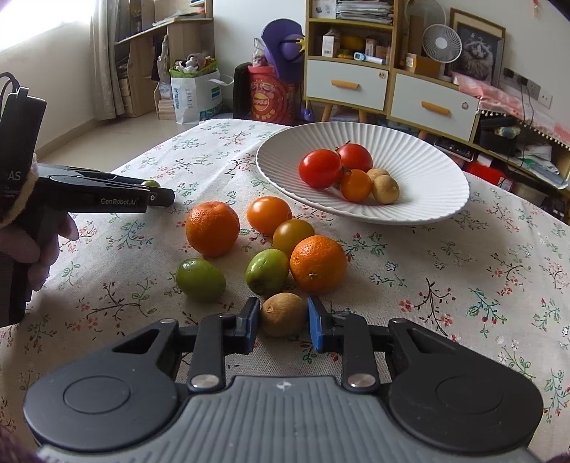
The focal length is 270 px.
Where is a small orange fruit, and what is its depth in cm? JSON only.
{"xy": [212, 224], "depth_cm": 18.5}
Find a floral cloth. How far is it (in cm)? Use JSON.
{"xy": [481, 277], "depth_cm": 18.2}
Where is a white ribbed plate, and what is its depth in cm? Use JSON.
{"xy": [434, 187], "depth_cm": 23.0}
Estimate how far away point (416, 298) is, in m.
0.171
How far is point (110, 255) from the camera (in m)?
0.204
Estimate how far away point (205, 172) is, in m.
0.307
